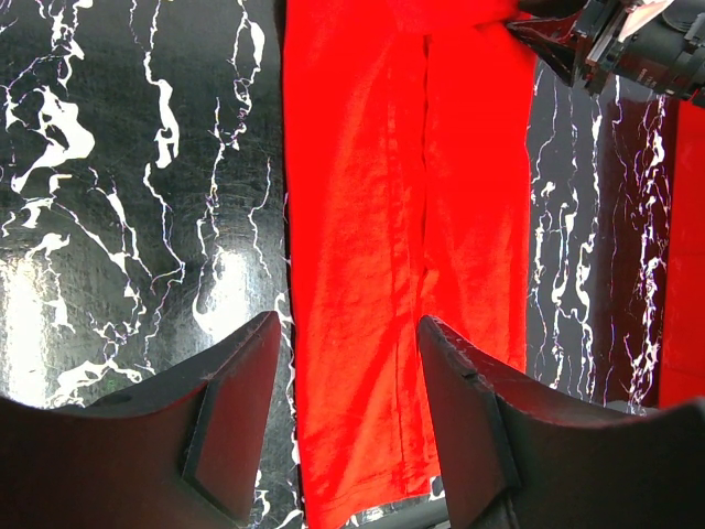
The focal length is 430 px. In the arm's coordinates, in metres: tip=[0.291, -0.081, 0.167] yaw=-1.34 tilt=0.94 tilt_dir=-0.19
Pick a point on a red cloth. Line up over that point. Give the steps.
Red cloth: pixel (408, 93)
Going straight down, the gripper lands at: (236, 288)
Gap right in the picture ≈ 0.128 m
Gap up in the picture ≈ 0.149 m
Picture right, in the arm's axes = (cos(yaw), sin(yaw)) = (cos(-1.34), sin(-1.34)) = (0.229, -0.973)
Picture up, in the arm's axes = (-sin(yaw), cos(yaw)) = (0.973, 0.229)
Move = gap right * picture right + gap up * picture up = 0.128 * (0.229, -0.973) + 0.149 * (0.973, 0.229) = (0.174, -0.090) m
New position = tip + move = (0.291, -0.081) + (0.174, -0.090) = (0.465, -0.171) m
Distance to move = sqrt(0.174^2 + (-0.090)^2) = 0.196 m
Lined up before moving (within 0.02 m)? 0.196 >= 0.02, so no
